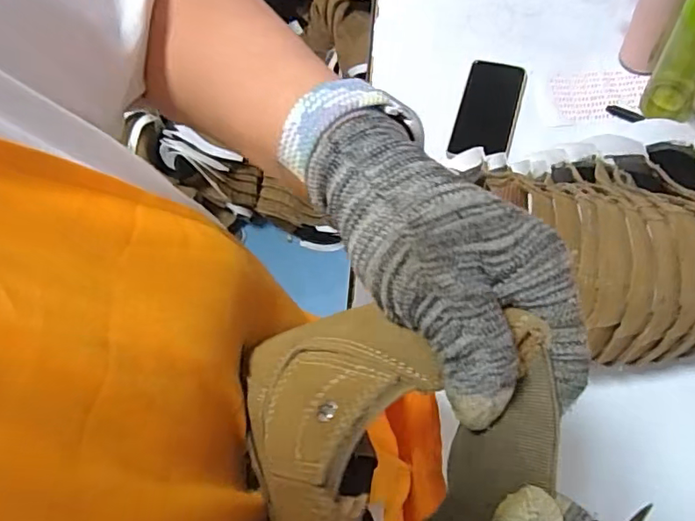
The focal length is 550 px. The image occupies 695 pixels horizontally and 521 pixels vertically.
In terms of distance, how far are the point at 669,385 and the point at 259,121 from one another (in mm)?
608

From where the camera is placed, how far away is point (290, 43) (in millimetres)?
283

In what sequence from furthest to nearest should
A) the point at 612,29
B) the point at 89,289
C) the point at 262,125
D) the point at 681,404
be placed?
the point at 612,29
the point at 681,404
the point at 262,125
the point at 89,289

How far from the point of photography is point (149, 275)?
0.223m

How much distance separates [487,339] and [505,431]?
4.2 centimetres

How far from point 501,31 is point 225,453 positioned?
75.6cm

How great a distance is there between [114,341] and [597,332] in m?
0.407

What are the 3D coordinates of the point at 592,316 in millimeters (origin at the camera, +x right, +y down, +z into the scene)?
(216, 49, 454)

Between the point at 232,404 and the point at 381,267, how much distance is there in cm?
10.8

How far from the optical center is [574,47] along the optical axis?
2.501 ft

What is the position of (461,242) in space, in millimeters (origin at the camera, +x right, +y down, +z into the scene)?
(38, -6, 179)

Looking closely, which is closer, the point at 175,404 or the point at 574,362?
the point at 574,362

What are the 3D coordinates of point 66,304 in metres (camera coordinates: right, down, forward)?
(-0.091, 0.015, 0.194)

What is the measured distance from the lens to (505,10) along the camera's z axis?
2.675ft

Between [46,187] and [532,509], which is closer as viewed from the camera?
[532,509]

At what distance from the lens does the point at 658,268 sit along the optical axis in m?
0.441

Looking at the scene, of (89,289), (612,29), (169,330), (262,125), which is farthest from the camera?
(612,29)

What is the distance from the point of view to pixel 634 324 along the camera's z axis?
17.88 inches

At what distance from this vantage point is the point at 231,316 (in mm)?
258

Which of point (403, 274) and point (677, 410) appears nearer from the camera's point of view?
point (403, 274)

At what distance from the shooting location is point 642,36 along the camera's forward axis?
0.688m

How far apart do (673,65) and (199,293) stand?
0.705 meters

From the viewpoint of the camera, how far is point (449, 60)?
795 millimetres
